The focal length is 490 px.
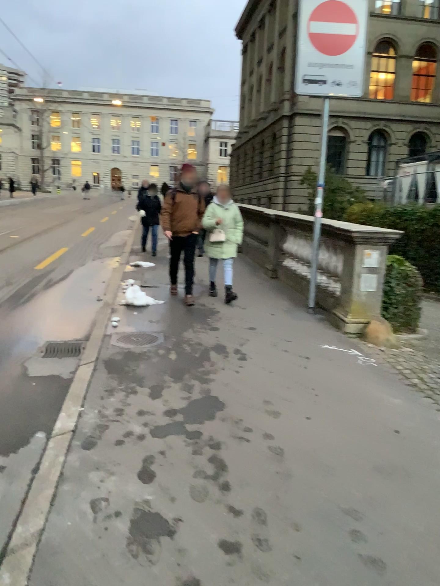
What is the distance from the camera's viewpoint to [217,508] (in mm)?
2252

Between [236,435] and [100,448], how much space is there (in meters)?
0.78

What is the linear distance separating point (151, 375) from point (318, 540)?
77.8 inches

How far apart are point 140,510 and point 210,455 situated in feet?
1.85

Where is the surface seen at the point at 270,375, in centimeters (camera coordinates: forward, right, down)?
(382, 40, 70)

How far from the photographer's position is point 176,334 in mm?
4734

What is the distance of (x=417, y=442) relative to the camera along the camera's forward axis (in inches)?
114

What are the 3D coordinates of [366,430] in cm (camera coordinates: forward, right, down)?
(301, 91, 89)

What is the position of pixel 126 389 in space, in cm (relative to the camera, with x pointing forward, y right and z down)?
(351, -67, 74)

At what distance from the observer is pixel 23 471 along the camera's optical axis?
2604 millimetres

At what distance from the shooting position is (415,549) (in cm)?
202

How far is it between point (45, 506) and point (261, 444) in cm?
119

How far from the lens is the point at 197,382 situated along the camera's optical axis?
3.65 meters

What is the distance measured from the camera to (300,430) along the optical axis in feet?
9.78

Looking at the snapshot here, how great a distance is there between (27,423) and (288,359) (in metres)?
2.12

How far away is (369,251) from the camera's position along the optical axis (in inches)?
197

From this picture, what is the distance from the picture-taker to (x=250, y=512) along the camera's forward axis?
7.32 feet
